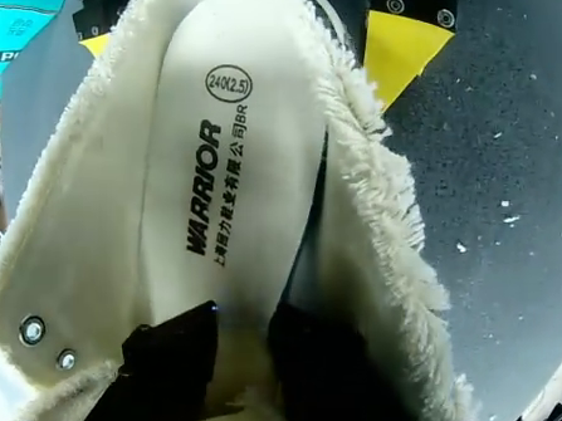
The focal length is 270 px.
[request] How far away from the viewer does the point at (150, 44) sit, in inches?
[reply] roughly 2.8 in
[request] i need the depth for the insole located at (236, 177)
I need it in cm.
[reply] roughly 8.6 cm
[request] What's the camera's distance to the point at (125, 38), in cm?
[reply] roughly 6.2 cm
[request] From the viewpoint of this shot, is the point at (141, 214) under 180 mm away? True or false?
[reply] true
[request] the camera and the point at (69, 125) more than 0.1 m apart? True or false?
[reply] false
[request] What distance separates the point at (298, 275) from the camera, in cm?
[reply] roughly 9.2 cm
